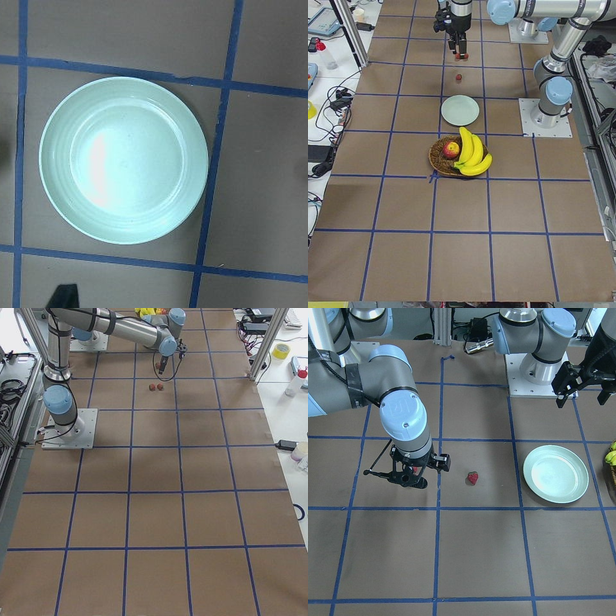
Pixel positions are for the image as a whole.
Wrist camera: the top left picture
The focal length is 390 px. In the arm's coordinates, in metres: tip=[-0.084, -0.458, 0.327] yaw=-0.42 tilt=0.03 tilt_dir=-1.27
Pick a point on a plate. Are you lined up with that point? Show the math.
Plate: pixel (123, 159)
Spot straight below the gripper: (176, 168)
Offset right in the image ≈ -0.063 m
Offset up in the image ≈ 0.013 m
Image right, in the arm's axes = (cos(yaw), sin(yaw)) = (cos(-0.42), sin(-0.42)) = (0.913, -0.408)
Image up, in the arm's axes = (-sin(yaw), cos(yaw)) = (0.408, 0.913)
Move = offset right × image right + offset up × image up = -0.063 × (0.913, -0.408) + 0.013 × (0.408, 0.913) = (-0.052, 0.038) m
Target = tip + move = (-0.084, -0.458) + (-0.052, 0.038) = (-0.136, -0.420) m
Distance to move = √((-0.052)² + 0.038²) = 0.064 m
Lined up (within 0.02 m)? 0.064 ≥ 0.02, so no
